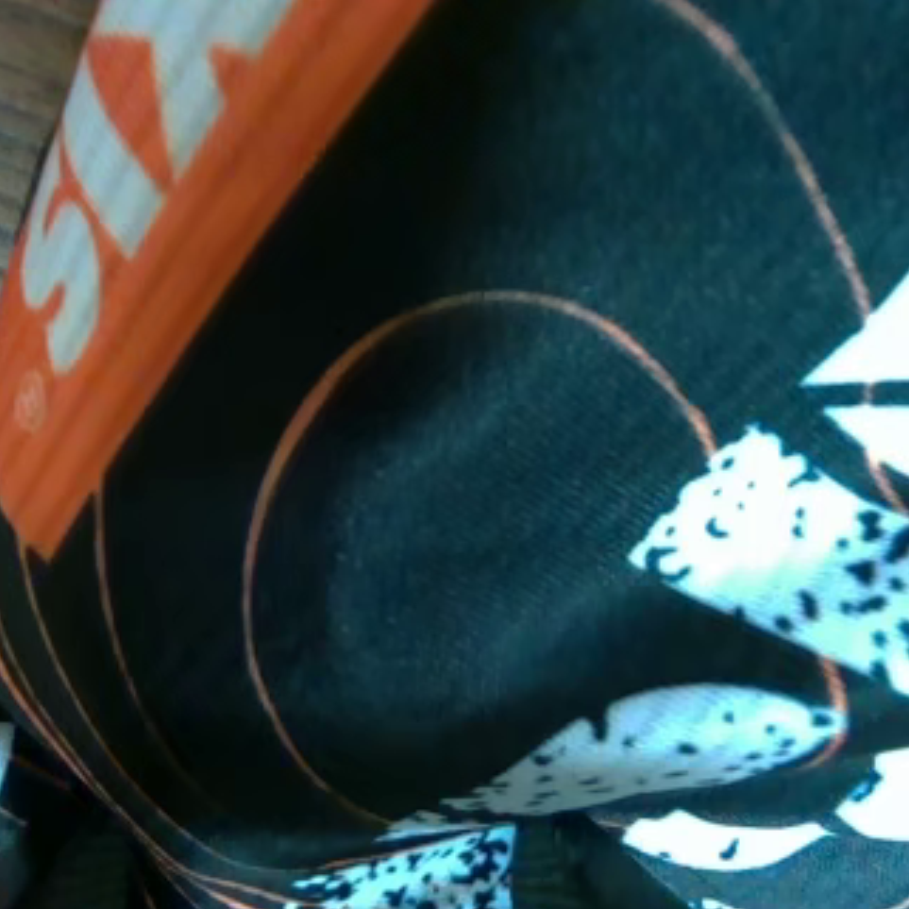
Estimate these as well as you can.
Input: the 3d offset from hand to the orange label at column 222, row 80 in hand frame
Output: 0.6 centimetres left, 7.1 centimetres up and 0.3 centimetres back
